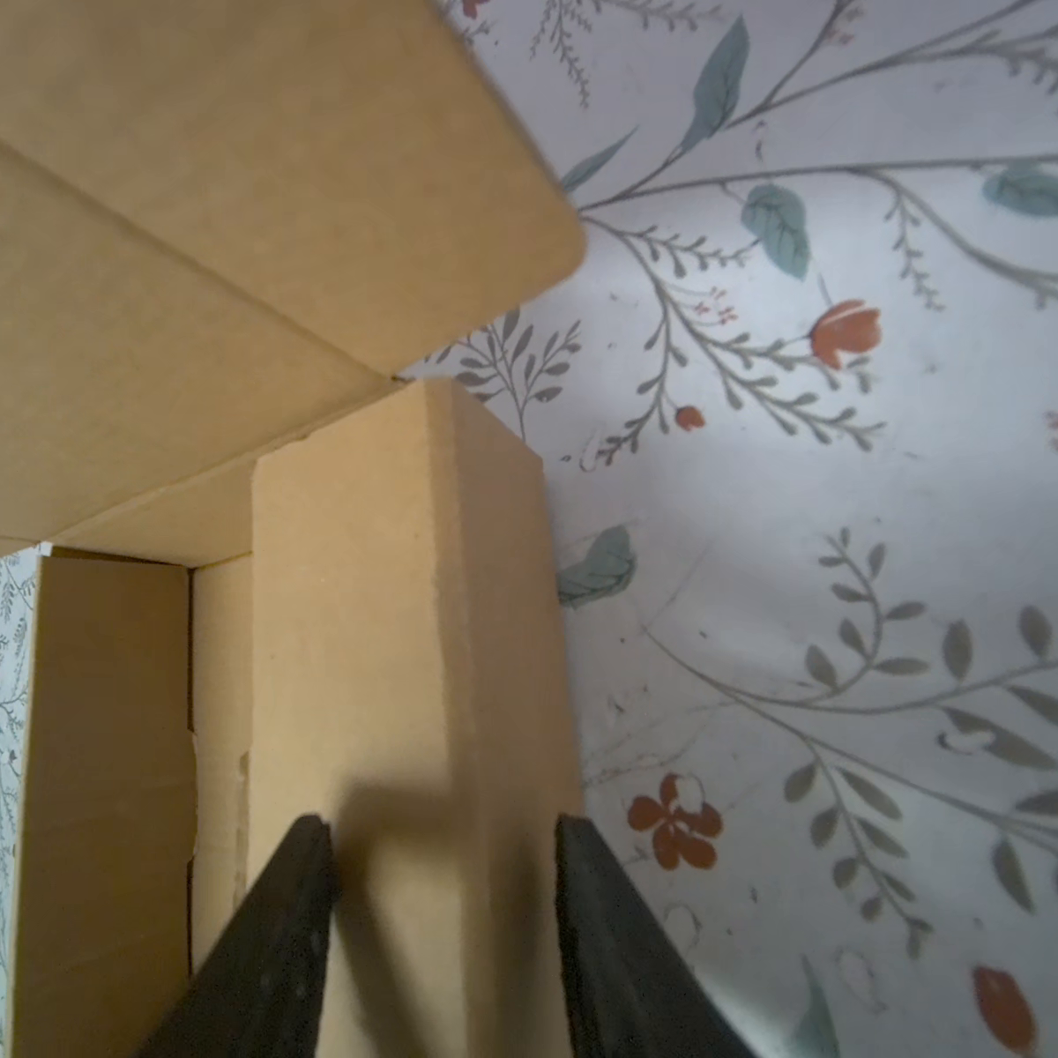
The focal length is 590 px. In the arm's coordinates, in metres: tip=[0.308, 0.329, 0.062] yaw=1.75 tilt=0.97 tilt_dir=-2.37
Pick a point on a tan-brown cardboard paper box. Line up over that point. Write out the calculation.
Tan-brown cardboard paper box: at (19, 255)
Where the gripper would land: (448, 855)
Offset right in the picture ≈ -0.002 m
Offset up in the picture ≈ 0.063 m
Picture right, in the arm's axes = (cos(yaw), sin(yaw)) = (cos(1.75), sin(1.75)) = (-0.178, 0.984)
Picture up, in the arm's axes = (-sin(yaw), cos(yaw)) = (-0.984, -0.178)
Move = offset right · picture right + offset up · picture up = -0.002 · (-0.178, 0.984) + 0.063 · (-0.984, -0.178) = (-0.062, -0.013) m
New position = tip + move = (0.308, 0.329) + (-0.062, -0.013) = (0.246, 0.316) m
Distance to move = √((-0.062)² + (-0.013)²) = 0.063 m
Lined up to begin with (within 0.02 m)? 0.063 ≥ 0.02, so no
